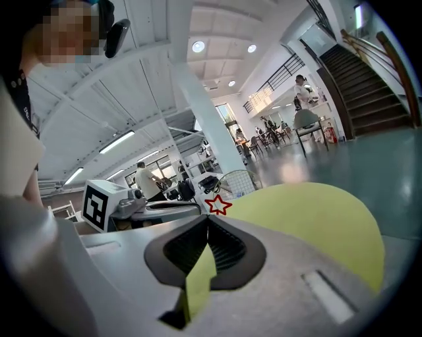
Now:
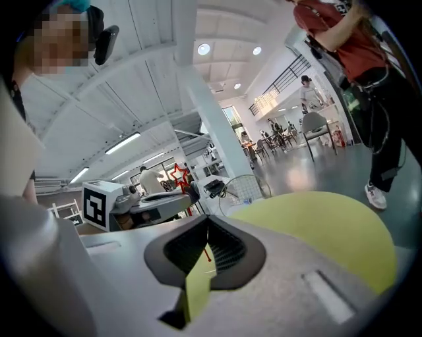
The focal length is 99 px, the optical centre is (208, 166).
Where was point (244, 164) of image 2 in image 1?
[238, 161]
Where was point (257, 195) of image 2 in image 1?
[250, 190]
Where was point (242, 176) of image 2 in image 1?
[236, 171]
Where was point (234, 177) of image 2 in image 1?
[227, 172]
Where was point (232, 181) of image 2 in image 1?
[225, 176]
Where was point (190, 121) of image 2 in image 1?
[184, 118]
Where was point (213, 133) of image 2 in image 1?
[207, 130]
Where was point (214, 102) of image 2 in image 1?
[208, 99]
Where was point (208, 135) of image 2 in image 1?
[201, 132]
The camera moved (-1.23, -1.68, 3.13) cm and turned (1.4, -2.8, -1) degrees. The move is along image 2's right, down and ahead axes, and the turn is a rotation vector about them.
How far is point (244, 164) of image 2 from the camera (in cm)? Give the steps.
Same point in image 1: (238, 161)
Lens distortion: small
Corrected for the turn = (238, 161) rotated by (-1.4, 2.8, 1) degrees = (243, 164)
Shift in x = 243 - 244 = -1 px, too small to triangulate
Estimated depth ~ 116.0 cm
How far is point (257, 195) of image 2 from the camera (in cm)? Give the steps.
Same point in image 1: (250, 190)
Lens distortion: small
Corrected for the turn = (250, 190) rotated by (-1.4, 2.8, 1) degrees = (256, 194)
Shift in x = 256 - 257 = -1 px, too small to triangulate
Estimated depth ~ 114.8 cm
